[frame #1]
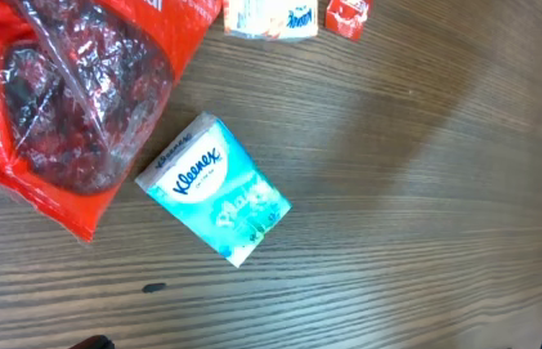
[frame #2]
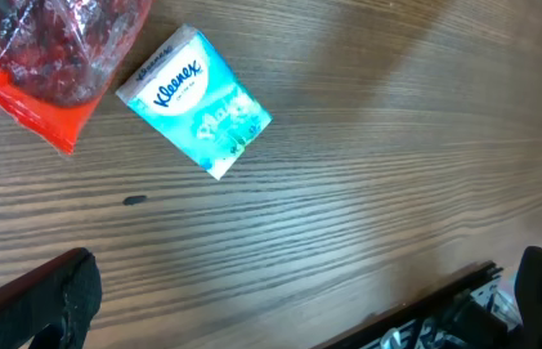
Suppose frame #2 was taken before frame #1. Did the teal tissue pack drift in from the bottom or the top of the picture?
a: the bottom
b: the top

b

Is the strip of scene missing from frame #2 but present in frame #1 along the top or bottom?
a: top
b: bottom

a

